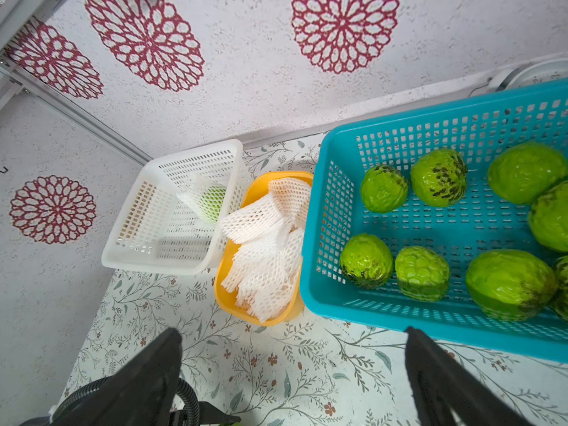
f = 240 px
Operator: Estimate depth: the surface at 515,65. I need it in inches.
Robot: 15in
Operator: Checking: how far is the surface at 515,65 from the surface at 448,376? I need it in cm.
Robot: 55cm
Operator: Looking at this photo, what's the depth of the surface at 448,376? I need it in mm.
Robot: 70mm
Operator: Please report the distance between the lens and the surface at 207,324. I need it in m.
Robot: 0.48m
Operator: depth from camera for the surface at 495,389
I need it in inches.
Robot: 10in
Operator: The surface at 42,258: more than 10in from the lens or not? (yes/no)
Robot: Yes
